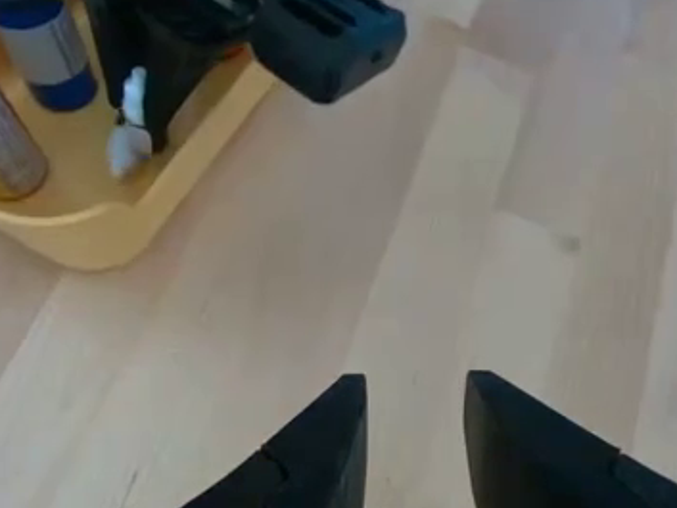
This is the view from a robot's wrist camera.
Along the camera's viewing axis, the surface at <217, 200> is 319 mm out.
Seen from the camera, the tray at <87, 229> lies at a depth of 232 mm.
The surface at <217, 200> and the tray at <87, 229> are 95 mm apart.
The distance between the camera and the surface at <58, 457> comes out to 259 mm.
Looking through the camera, the surface at <491, 64> is about 375 mm away.
The z-distance from the camera to the surface at <654, 14> is 406 mm.
